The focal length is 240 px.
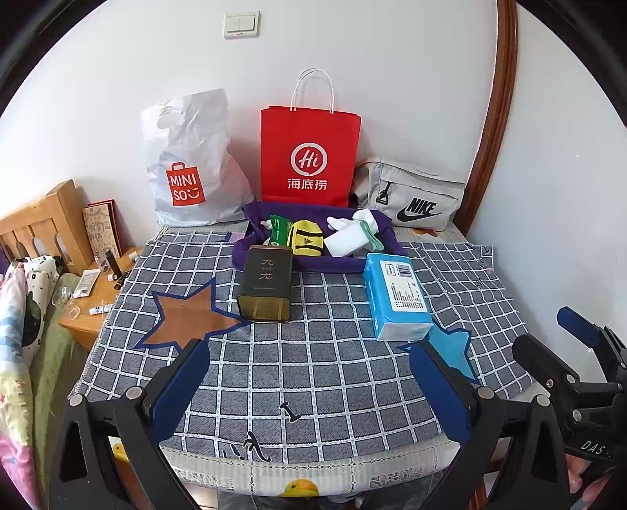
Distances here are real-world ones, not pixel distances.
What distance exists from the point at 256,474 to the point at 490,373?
1.363 ft

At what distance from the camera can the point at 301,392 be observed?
0.984 feet

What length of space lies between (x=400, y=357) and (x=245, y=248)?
1.093 ft

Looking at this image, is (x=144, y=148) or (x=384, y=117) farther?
(x=384, y=117)

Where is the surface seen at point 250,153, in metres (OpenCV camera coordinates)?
(-0.164, -0.333, 0.600)

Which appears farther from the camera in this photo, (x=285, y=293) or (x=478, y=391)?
(x=285, y=293)

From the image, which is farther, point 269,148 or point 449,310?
point 269,148

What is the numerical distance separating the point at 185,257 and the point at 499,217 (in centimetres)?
92.9

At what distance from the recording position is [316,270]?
1.535ft

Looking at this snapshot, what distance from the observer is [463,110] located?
1.727 ft

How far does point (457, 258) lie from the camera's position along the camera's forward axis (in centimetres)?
57.1

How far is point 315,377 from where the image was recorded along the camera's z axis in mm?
318

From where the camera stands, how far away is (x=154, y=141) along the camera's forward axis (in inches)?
14.70

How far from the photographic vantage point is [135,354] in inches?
11.39

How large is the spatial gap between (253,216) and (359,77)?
47.5 cm

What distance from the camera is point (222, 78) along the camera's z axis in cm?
44.2

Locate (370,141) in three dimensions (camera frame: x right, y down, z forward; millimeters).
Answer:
(177, -382, 612)
